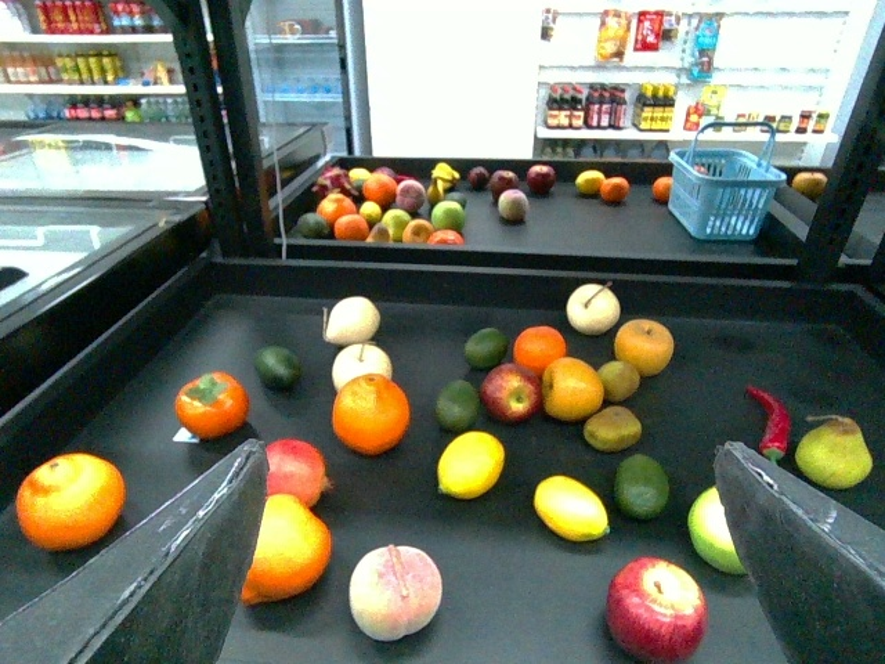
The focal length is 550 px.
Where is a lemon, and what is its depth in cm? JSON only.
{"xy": [570, 506], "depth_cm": 58.0}
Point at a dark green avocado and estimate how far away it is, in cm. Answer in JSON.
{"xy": [640, 486], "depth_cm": 59.6}
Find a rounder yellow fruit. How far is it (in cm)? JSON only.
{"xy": [472, 465], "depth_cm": 61.4}
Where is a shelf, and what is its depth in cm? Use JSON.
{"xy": [830, 346], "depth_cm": 89.9}
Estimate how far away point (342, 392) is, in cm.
69.2
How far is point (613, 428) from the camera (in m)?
0.69
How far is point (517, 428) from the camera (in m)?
0.73
